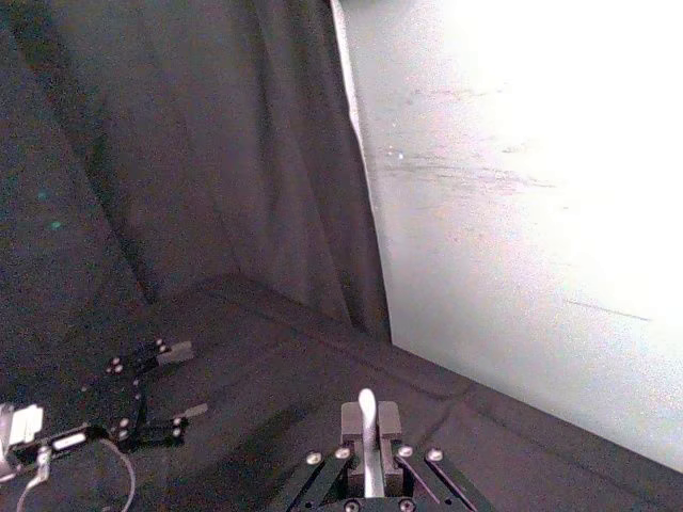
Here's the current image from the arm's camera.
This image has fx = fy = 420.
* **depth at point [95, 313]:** 30.1 in
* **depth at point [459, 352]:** 35.6 in
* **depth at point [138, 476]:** 17.4 in
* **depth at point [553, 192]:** 24.7 in
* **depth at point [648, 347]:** 24.3 in
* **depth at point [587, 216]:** 23.9 in
